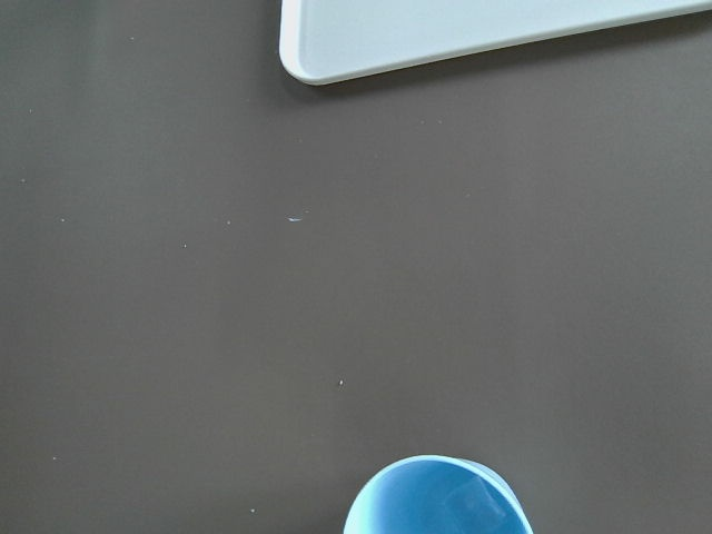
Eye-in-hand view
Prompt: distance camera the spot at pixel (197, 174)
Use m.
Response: 0.383 meters.

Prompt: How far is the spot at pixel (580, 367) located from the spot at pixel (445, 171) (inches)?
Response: 5.4 inches.

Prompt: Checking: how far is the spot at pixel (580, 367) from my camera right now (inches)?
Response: 10.5 inches.

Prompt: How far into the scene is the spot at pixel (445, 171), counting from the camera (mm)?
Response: 318 millimeters.

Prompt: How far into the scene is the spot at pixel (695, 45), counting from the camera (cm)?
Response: 28.6 centimeters.

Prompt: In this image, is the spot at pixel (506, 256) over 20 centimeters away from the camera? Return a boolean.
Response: True

